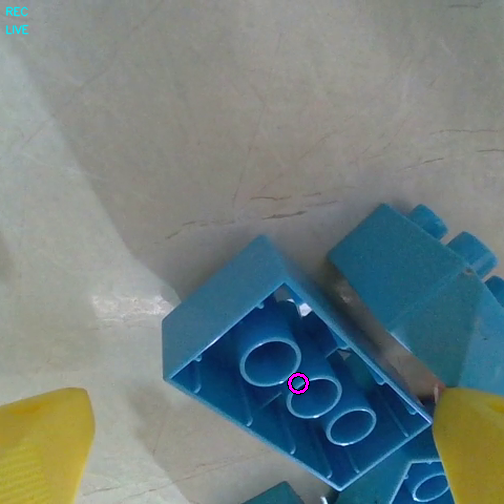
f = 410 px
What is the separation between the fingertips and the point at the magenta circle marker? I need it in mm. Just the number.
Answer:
11
